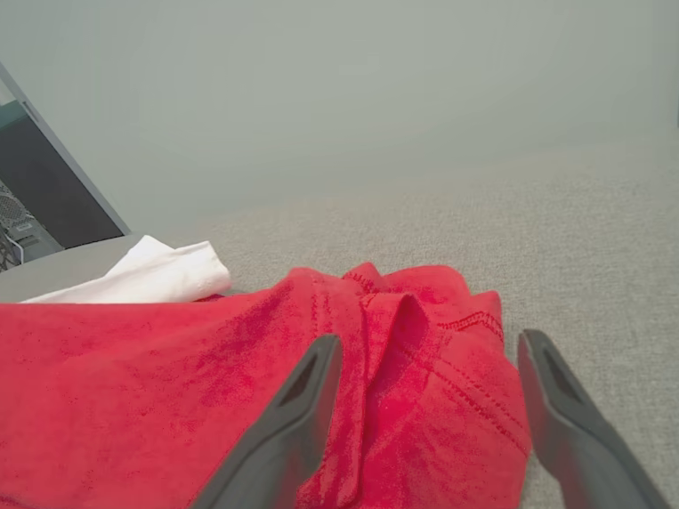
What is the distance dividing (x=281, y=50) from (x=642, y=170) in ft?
1.697

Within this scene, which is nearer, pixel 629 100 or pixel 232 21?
pixel 629 100

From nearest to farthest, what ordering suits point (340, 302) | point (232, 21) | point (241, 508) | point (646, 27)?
point (241, 508) → point (340, 302) → point (646, 27) → point (232, 21)

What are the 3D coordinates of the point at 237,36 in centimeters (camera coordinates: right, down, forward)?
(-13.1, -28.6, 64.9)

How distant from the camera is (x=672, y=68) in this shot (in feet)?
1.591

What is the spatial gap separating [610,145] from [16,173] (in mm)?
1642

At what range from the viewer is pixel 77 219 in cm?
164.9

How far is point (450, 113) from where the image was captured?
1.995ft

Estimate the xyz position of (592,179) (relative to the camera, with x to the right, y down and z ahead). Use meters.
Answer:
(0.155, -0.048, 0.257)

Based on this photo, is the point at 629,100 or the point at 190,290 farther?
the point at 629,100

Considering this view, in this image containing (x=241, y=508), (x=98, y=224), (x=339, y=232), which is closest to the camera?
(x=241, y=508)

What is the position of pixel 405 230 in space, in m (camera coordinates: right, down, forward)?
(0.041, -0.016, 0.281)

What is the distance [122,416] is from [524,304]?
15.6cm

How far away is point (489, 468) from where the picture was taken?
119 millimetres

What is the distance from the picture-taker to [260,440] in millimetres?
77

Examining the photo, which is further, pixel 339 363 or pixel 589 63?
pixel 589 63

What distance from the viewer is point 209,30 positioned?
65.8 centimetres

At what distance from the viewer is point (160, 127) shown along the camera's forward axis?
2.555 ft

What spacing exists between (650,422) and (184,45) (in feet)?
2.372

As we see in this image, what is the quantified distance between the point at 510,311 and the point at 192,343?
12.6 centimetres

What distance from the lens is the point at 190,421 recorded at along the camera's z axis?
0.472ft

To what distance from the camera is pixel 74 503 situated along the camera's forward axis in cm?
13.7

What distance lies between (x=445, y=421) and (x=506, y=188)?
0.205m
